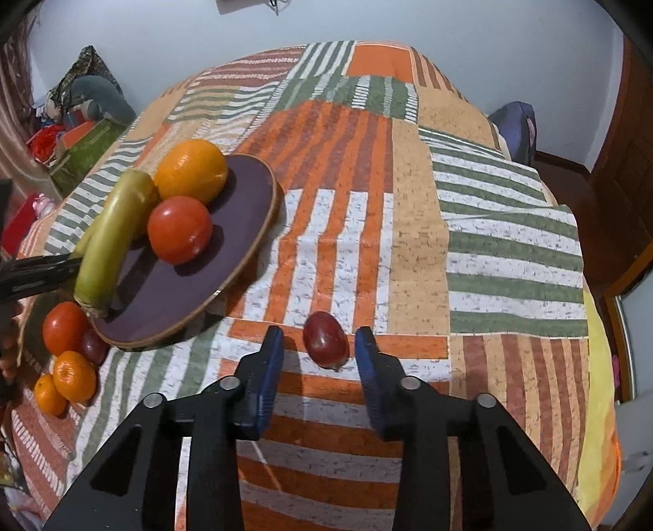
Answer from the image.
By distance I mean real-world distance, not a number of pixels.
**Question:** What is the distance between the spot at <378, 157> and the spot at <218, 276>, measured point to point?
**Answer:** As the crow flies, the spot at <378, 157> to the spot at <218, 276> is 157 mm.

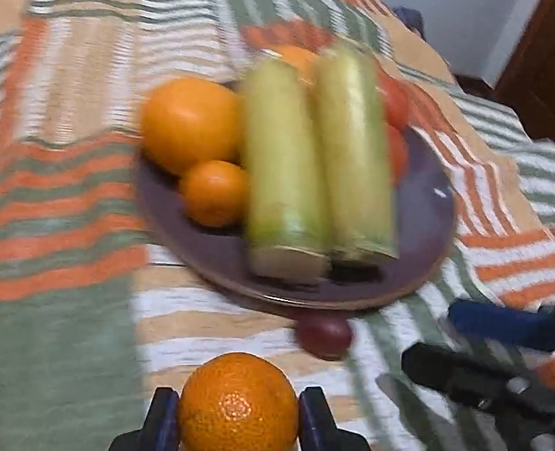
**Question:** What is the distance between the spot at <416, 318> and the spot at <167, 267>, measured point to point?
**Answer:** As the crow flies, the spot at <416, 318> to the spot at <167, 267> is 120 mm.

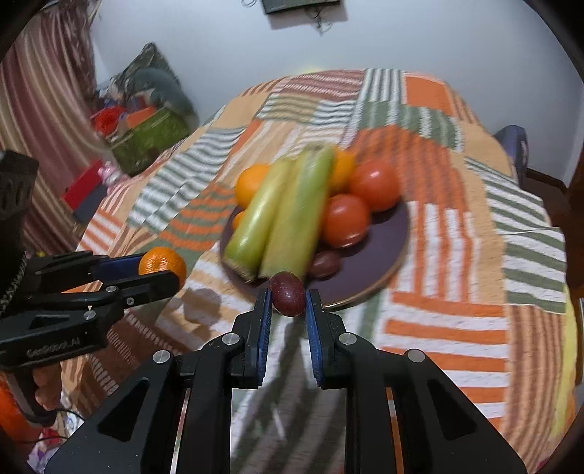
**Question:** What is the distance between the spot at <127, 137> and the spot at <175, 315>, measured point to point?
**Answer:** As the crow flies, the spot at <127, 137> to the spot at <175, 315> is 1484 mm.

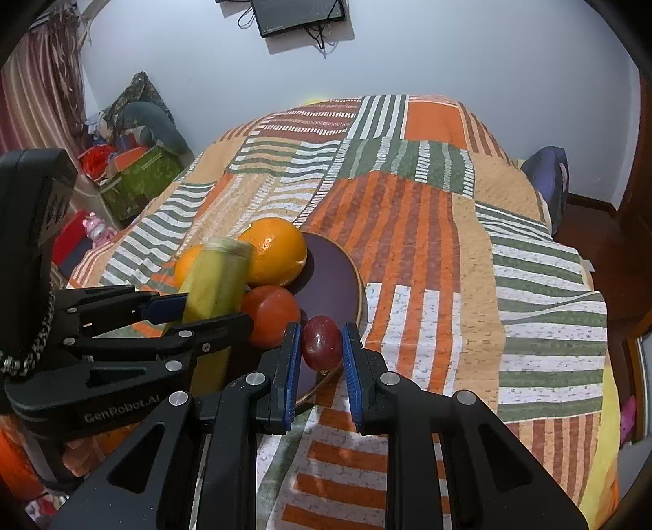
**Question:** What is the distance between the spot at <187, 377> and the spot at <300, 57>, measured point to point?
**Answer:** As the crow flies, the spot at <187, 377> to the spot at <300, 57> is 1309 mm.

